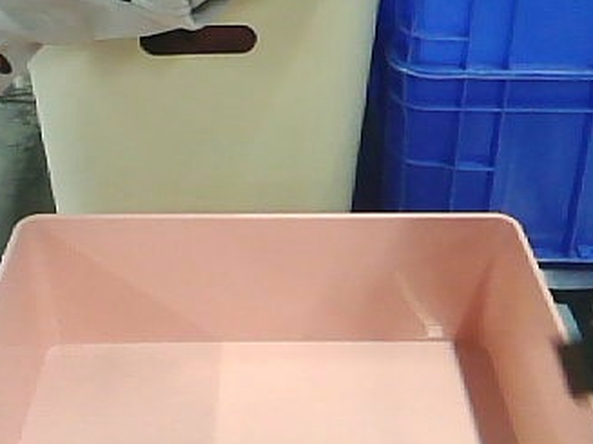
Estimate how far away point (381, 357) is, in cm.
60.0
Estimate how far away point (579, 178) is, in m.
0.662
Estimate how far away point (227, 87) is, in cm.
61.0
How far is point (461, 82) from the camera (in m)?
0.614
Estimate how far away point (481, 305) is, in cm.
59.9
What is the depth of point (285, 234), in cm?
57.9
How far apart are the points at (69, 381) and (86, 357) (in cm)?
2.2
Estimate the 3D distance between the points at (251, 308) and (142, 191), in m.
0.117
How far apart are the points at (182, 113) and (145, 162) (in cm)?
4.7
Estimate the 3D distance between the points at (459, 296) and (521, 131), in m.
0.130
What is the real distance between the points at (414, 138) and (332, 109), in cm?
7.1
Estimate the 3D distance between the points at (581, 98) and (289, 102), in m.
0.207
